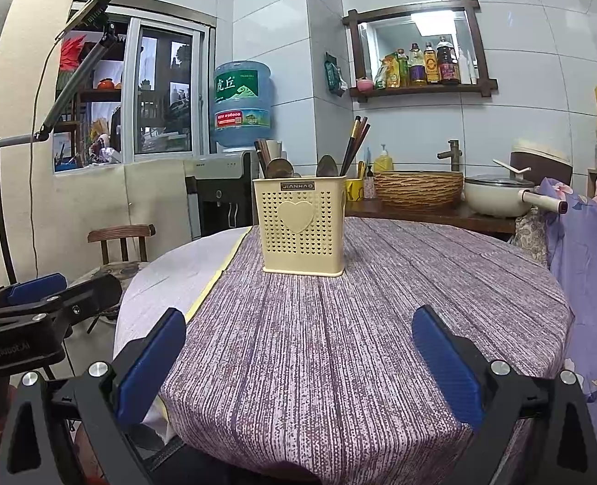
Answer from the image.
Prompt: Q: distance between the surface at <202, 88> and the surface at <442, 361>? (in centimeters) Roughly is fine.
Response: 148 cm.

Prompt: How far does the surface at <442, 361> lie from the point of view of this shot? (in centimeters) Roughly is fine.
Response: 9 cm.

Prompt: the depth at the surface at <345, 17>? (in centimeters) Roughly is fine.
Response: 121 cm.

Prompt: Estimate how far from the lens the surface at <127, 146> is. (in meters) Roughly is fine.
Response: 0.95 m.

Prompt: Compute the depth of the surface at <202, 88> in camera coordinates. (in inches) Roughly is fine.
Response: 47 in.

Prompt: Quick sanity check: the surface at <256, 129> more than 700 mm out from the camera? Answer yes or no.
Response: Yes.

